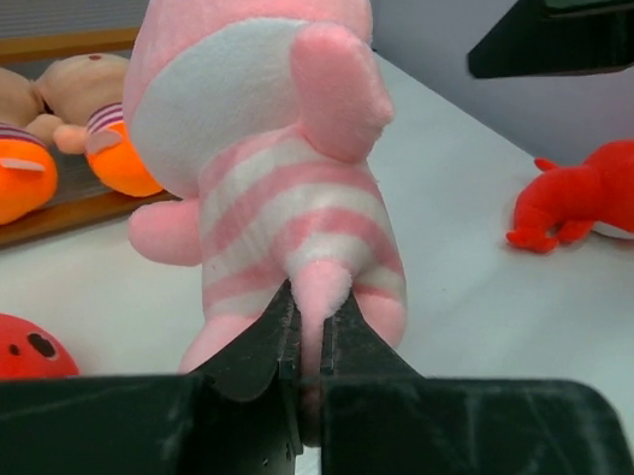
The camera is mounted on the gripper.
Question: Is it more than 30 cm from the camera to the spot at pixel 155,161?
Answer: No

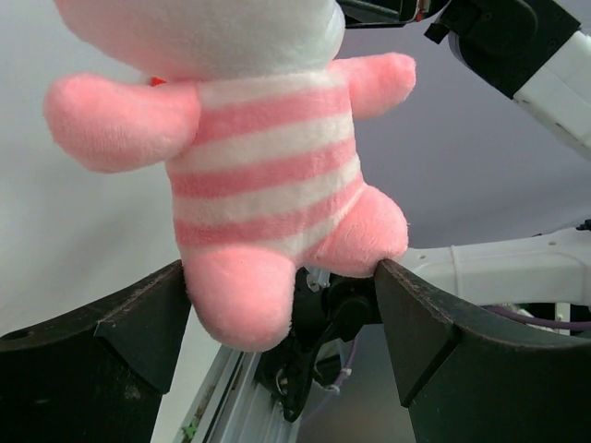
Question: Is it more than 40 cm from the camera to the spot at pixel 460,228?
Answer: Yes

